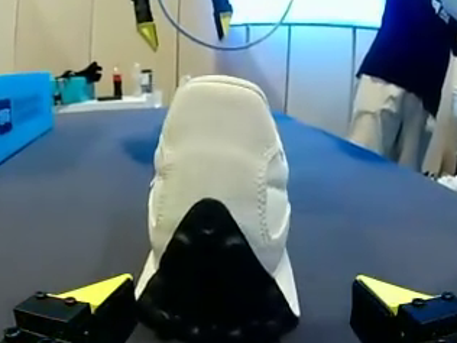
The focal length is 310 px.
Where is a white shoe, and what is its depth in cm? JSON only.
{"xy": [214, 287], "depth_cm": 12.3}
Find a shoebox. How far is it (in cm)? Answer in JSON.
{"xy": [3, 115], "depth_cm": 38.1}
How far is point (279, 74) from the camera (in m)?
2.149
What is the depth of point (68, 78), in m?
1.555
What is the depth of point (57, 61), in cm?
214.2
